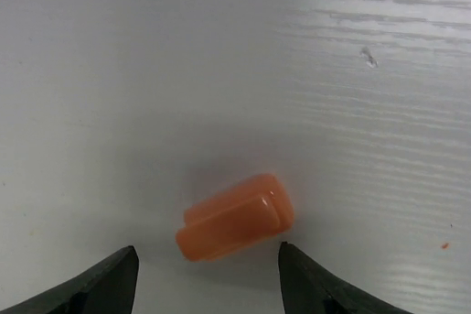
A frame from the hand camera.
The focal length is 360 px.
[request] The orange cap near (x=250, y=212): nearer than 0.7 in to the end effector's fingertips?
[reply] No.
